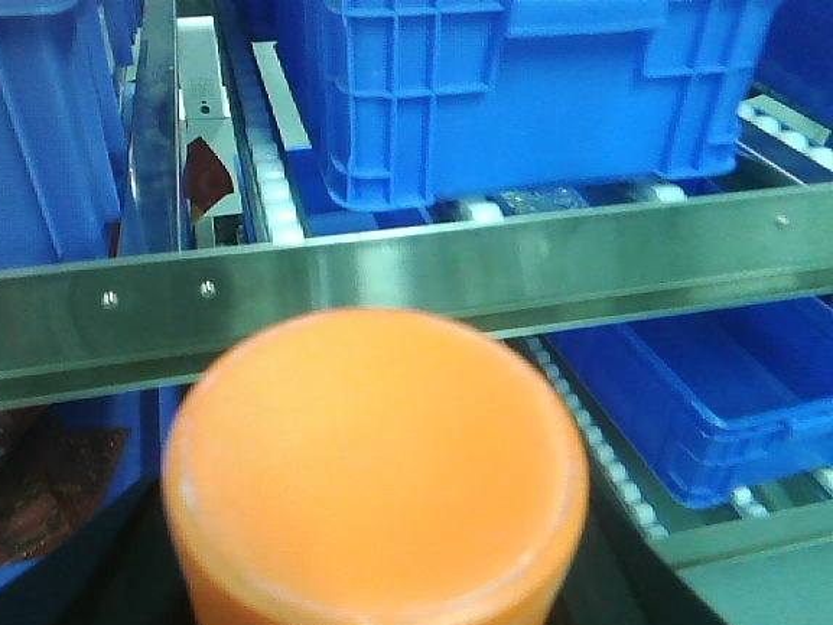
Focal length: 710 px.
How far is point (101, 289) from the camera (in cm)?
41.2
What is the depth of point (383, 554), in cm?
7.3
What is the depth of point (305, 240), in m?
0.45
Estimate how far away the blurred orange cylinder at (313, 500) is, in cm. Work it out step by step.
True span ≈ 4.7 cm
Edge pixels: (163, 500), (588, 500)
Apparent span = 588 - 163 = 425 px
Depth = focal length * true span / apparent span = 710 * 4.7 / 425 = 7.9 cm
